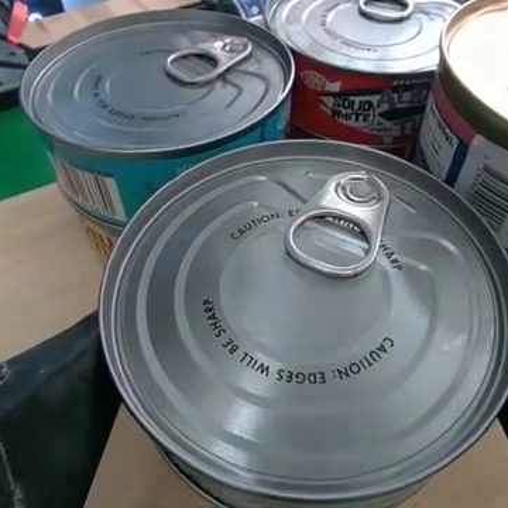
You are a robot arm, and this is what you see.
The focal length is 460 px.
From the fingertips, the distance to the silver-topped tin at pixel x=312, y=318 comes to 2.6 centimeters.
